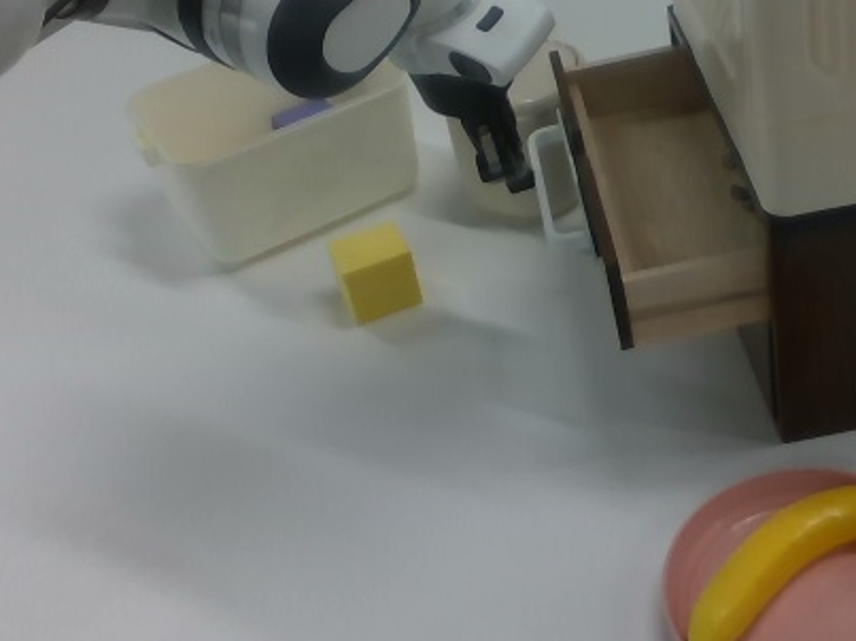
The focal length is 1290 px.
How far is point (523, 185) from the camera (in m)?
1.032
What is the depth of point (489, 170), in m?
0.945
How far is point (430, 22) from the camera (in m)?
0.852
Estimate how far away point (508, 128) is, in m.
0.975
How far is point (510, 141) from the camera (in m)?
0.988
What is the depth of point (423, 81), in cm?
91.0
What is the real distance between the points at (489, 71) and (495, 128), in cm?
9.8
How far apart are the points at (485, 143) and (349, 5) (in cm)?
21.1
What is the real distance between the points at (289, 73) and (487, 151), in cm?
21.0
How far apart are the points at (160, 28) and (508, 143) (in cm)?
27.9
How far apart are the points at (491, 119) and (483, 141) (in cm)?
1.9
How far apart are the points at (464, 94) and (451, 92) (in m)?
0.009
